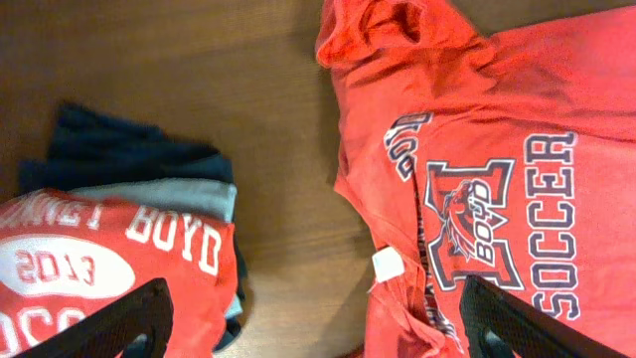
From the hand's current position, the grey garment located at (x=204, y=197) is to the left.
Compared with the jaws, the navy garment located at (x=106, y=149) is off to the left.
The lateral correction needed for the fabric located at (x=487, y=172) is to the right.
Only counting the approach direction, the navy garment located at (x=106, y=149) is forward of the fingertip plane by 29 centimetres.
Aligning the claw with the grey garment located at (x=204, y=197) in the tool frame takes 12 centimetres left and 9 centimetres down.
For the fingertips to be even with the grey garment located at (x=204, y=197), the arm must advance 22 centimetres.
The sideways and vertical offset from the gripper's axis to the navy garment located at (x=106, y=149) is 26 centimetres left and 7 centimetres down.
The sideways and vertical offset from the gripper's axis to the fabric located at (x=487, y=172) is 19 centimetres right and 8 centimetres down.
